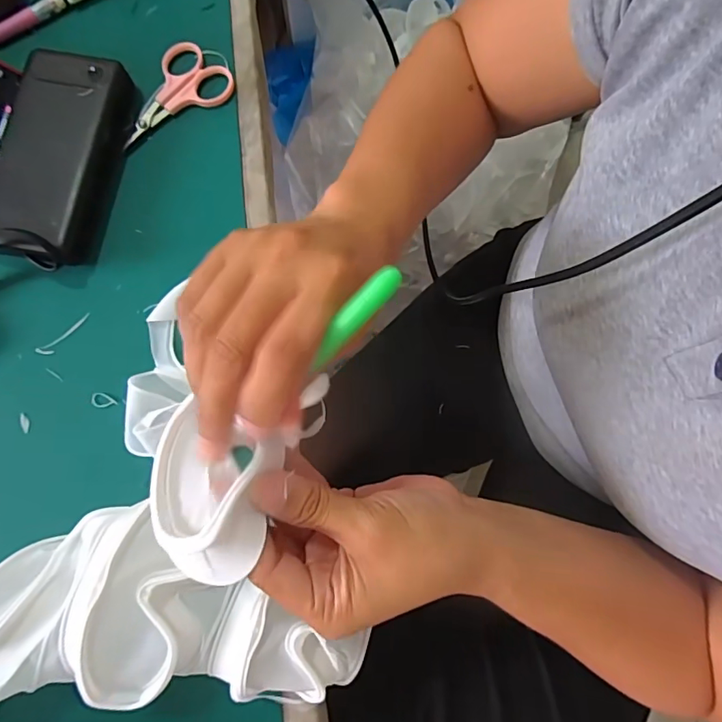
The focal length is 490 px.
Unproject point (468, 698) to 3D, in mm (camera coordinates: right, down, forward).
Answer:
(77, 242, 359)

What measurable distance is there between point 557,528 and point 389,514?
12.5 cm

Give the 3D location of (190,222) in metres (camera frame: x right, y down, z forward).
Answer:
(-0.127, -0.104, 0.357)

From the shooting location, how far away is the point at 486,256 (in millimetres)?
569

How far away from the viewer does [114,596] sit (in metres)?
0.26

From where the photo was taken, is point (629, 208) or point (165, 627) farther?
point (165, 627)

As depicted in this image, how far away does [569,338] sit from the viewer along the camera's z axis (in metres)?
0.28

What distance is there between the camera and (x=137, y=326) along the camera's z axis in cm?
34.4

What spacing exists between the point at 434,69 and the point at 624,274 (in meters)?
0.18

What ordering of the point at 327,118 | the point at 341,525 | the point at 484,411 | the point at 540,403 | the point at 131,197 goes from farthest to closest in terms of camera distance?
the point at 327,118, the point at 484,411, the point at 540,403, the point at 131,197, the point at 341,525

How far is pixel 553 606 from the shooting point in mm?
254

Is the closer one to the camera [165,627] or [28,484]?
[165,627]

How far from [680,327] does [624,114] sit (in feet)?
0.35

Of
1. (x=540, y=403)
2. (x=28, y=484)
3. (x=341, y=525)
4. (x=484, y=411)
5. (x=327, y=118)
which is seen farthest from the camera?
(x=327, y=118)

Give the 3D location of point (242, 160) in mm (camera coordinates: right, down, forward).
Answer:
(-91, -154, 366)

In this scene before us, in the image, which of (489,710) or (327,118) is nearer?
(489,710)

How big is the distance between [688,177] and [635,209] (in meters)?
0.03

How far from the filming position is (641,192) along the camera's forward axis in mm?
227

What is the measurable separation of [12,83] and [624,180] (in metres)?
0.42

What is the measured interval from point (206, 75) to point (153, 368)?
0.756 feet

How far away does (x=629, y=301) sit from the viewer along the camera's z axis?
0.24 m

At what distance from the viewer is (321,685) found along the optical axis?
0.27 m

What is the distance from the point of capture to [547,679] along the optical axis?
37.6 cm
